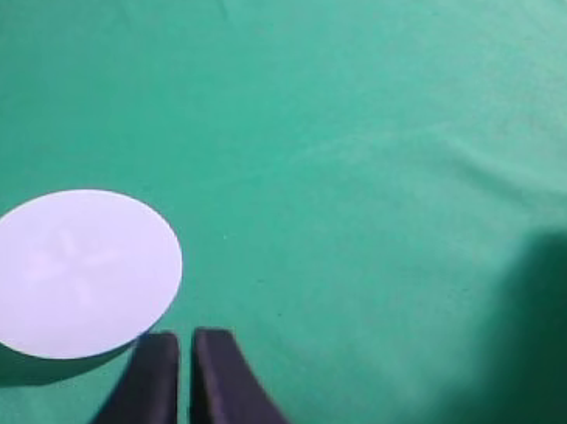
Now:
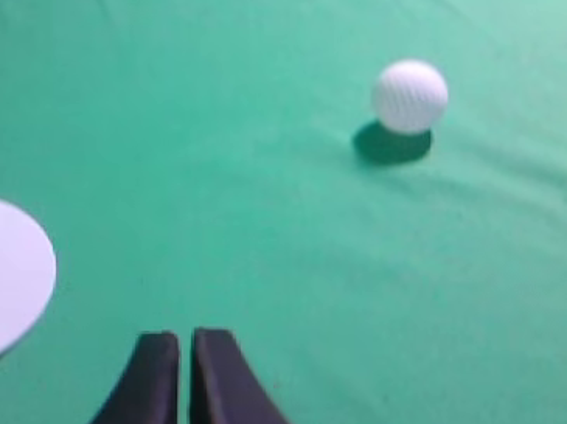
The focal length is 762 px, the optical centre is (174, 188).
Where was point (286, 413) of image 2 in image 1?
[401, 413]
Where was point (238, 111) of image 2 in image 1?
[355, 115]
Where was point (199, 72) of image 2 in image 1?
[316, 74]
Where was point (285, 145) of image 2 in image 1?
[401, 151]
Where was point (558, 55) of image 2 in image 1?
out of view
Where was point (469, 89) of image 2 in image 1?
out of view
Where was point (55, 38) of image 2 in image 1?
[176, 37]
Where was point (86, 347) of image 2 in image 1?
hidden
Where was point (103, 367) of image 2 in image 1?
hidden
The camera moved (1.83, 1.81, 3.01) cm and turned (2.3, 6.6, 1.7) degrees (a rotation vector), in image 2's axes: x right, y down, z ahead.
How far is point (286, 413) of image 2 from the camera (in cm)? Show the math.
Same point in image 1: (401, 413)
Lens distortion: small
Without the rotation = (401, 413) rotated by (-2.3, -6.6, -1.7) degrees = (317, 434)
Disparity in x = 317 − 286 = 31 px
Pixels from centre = 317 − 174 = 143 px
Depth = (focal length × move right − pixels from centre × move ahead) / disparity = (762 × 1.83 − 143 × 3.01) / 31 = (1394.46 − 430.43) / 31 = 964.03 / 31 = 31.1 cm
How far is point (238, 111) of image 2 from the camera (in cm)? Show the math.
Same point in image 1: (355, 115)
Lens distortion: small
Without the rotation = (355, 115) rotated by (-2.3, -6.6, -1.7) degrees = (262, 143)
Disparity in y = 143 − 111 = 32 px
Pixels from centre = 143 − 188 = -45 px
Depth = (focal length × move down − pixels from centre × move ahead) / disparity = (762 × 1.81 − (-45) × 3.01) / 32 = (1379.22 − (-135.45)) / 32 = 1514.67 / 32 = 47.3 cm
